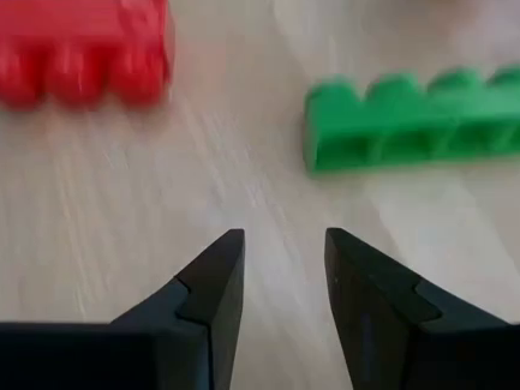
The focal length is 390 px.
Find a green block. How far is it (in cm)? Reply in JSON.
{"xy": [462, 119], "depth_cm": 17.2}
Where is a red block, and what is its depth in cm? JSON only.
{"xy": [67, 42], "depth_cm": 18.7}
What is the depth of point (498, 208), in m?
0.18
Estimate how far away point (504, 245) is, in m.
0.18
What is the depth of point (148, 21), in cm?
19.4
